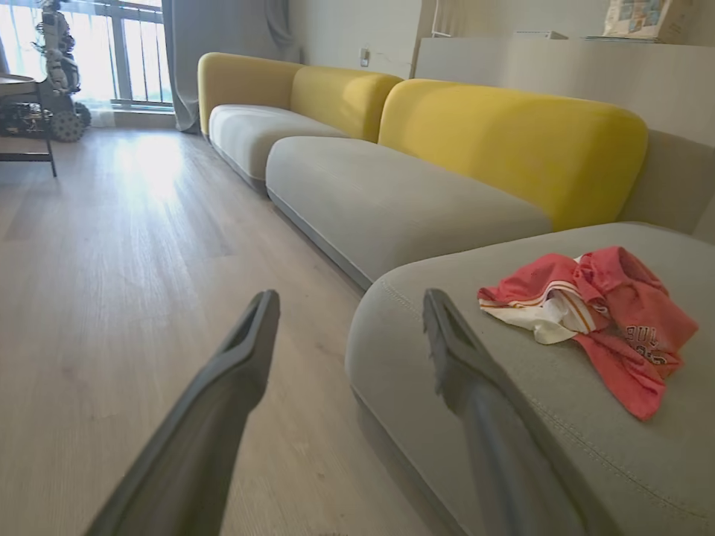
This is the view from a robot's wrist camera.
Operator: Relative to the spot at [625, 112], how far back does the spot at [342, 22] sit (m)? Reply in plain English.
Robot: 1.55 metres, approximately.
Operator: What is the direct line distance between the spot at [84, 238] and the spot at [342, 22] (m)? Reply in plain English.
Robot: About 2.31 metres.
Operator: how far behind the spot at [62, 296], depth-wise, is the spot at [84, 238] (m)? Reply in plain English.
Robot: The gap is 0.30 metres.
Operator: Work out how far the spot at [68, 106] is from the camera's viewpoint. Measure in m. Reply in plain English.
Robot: Somewhere near 2.48 metres.
